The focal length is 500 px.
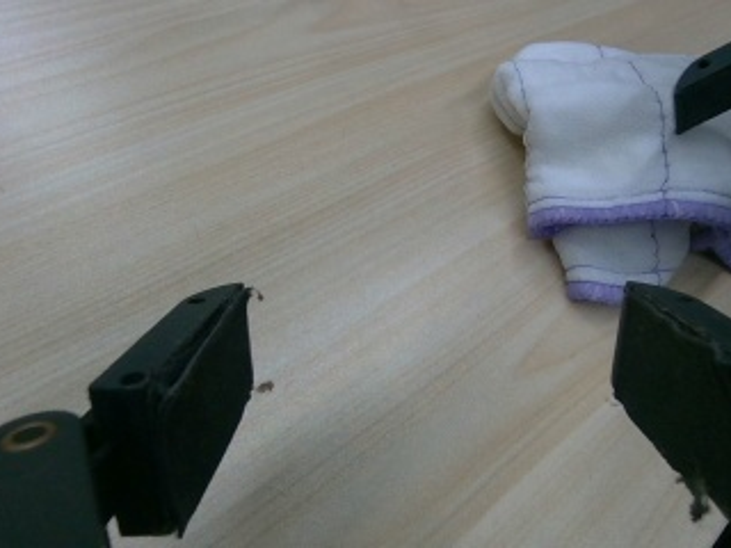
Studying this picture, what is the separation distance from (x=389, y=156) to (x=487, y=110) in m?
0.06

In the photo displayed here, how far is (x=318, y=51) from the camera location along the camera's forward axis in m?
0.22

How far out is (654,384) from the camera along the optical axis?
8.0 cm

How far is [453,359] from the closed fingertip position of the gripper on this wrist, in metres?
0.04

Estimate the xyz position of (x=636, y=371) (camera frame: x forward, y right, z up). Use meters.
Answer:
(0.085, 0.048, -0.017)

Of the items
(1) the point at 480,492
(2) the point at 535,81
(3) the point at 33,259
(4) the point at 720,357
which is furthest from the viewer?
(2) the point at 535,81

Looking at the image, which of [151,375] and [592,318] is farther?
[592,318]

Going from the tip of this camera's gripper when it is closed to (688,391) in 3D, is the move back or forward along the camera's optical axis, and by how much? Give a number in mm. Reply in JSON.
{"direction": "back", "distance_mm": 41}

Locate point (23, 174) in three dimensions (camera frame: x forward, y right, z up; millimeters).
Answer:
(165, -109, 32)

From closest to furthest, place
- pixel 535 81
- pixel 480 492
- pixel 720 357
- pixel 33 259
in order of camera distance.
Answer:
1. pixel 720 357
2. pixel 480 492
3. pixel 33 259
4. pixel 535 81

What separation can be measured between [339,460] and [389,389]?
0.02 meters

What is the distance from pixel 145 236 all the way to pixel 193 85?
7.5 cm

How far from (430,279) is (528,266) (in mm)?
37

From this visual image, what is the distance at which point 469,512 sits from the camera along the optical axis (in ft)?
0.41

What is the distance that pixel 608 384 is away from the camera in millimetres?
148

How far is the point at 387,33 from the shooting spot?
238 millimetres

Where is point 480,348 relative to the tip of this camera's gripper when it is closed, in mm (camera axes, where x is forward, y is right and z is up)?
(38, 19, -15)

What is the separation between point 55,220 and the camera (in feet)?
0.51

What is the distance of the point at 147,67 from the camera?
20.2 cm

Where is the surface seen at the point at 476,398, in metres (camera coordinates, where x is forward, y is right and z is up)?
(0.141, 0.032, -0.036)

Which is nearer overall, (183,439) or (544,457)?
(183,439)

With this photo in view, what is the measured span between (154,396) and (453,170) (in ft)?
0.50

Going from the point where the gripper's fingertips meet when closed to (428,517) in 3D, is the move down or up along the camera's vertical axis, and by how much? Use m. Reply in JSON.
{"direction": "down", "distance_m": 0.053}

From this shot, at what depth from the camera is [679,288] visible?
174mm

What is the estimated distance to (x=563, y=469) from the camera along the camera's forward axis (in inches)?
5.24

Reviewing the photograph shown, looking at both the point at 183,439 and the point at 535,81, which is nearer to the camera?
the point at 183,439

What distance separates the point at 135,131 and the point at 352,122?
0.08 m
